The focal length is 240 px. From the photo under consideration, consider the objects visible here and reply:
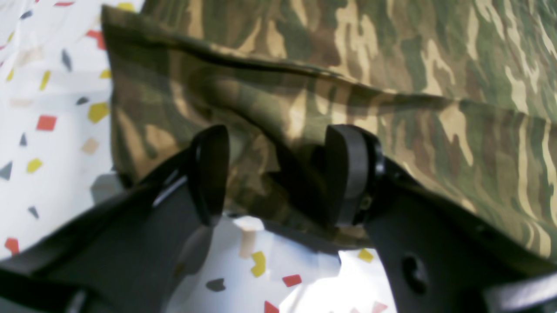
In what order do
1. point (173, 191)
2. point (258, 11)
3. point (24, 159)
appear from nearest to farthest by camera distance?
1. point (173, 191)
2. point (24, 159)
3. point (258, 11)

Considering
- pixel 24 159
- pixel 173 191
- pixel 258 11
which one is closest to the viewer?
pixel 173 191

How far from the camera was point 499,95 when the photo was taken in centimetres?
18.2

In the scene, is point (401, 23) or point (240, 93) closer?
point (240, 93)

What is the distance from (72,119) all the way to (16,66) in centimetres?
4.8

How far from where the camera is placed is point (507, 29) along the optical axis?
0.665 feet

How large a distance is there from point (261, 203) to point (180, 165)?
0.195ft

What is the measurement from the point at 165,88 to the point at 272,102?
0.209 ft

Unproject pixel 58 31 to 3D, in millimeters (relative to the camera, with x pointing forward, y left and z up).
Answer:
(146, 141, 80)

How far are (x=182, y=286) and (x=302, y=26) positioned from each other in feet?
0.604

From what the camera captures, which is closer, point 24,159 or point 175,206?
point 175,206

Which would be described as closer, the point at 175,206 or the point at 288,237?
the point at 175,206

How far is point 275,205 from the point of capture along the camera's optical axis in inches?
5.12

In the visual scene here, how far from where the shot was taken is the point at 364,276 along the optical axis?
134 millimetres

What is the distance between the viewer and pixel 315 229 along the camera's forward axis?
0.423 feet

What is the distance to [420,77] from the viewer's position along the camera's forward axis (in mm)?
178

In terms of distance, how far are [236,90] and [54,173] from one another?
0.355 ft

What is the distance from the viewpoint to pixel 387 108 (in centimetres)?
16.2

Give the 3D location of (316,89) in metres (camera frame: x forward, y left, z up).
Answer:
(0.147, -0.021, 0.043)

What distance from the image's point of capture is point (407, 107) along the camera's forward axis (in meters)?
0.165

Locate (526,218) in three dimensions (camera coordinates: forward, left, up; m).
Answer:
(0.156, -0.164, -0.040)

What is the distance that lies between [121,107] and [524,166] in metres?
0.269

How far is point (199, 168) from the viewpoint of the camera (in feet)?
0.278
